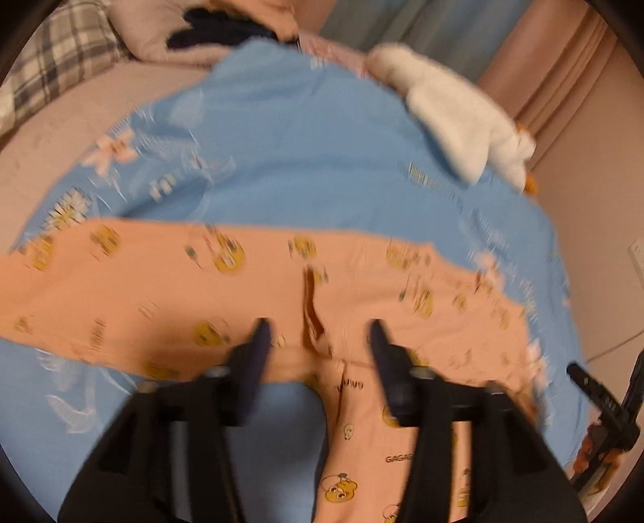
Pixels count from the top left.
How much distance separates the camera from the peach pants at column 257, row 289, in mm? 183
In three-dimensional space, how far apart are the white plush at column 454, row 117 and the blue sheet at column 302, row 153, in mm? 398
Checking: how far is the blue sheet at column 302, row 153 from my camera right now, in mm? 279
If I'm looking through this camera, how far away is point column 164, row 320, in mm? 140
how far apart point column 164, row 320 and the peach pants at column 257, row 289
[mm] 74
